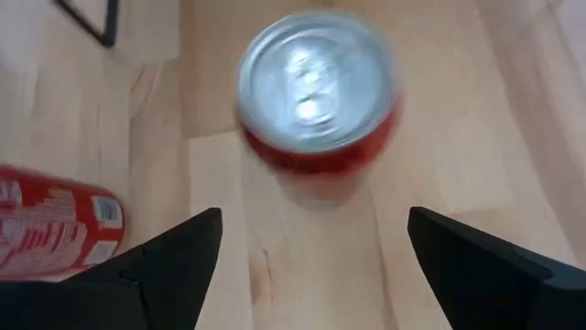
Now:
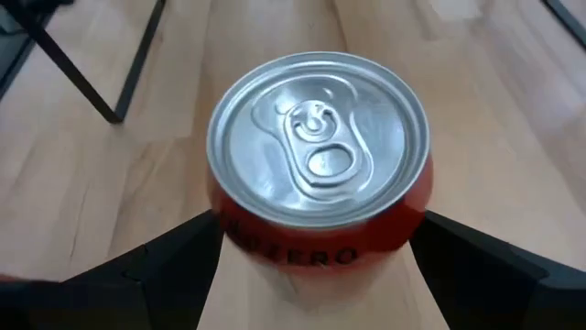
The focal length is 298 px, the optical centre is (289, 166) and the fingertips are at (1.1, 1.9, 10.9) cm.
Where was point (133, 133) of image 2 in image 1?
[126, 55]
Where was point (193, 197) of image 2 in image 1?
[189, 108]
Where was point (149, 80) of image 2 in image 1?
[130, 4]
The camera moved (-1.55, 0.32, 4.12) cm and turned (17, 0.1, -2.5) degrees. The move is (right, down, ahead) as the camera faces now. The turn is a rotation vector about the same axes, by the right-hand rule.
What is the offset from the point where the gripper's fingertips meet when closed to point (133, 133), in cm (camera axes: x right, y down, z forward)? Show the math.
In image 1: (126, 55)
Lens distortion: small
Corrected for the turn = (126, 55) rotated by (-17, -0.1, 2.5) degrees = (139, 142)
Disparity in y = 142 - 133 = 9 px, too small to triangulate
Estimated depth: about 24.5 cm
Right of the camera: about -13.0 cm
Down from the camera: about -2.8 cm
Offset = (right, down, depth) - fingertips = (-13.0, -2.8, 24.5) - (1.1, 1.9, 10.9) = (-14.1, -4.7, 13.6) cm
If I closed now, would that point be between the fingertips? no
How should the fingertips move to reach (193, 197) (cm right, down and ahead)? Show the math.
In image 1: (189, 108)
Lens distortion: small
Corrected for the turn = (189, 108) rotated by (-17, -0.1, 2.5) degrees = (191, 193)
Disparity in y = 193 - 197 = -4 px, too small to triangulate
Estimated depth: about 20.8 cm
Right of the camera = (x - centre x) * depth / focal length = (193 - 289) * 20.8 / 298 = -6.7 cm
Down from the camera = (y - centre y) * depth / focal length = (197 - 166) * 20.8 / 298 = 2.2 cm
Offset = (right, down, depth) - fingertips = (-6.7, 2.2, 20.8) - (1.1, 1.9, 10.9) = (-7.8, 0.3, 9.9) cm
If I closed now, would that point be between the fingertips? no
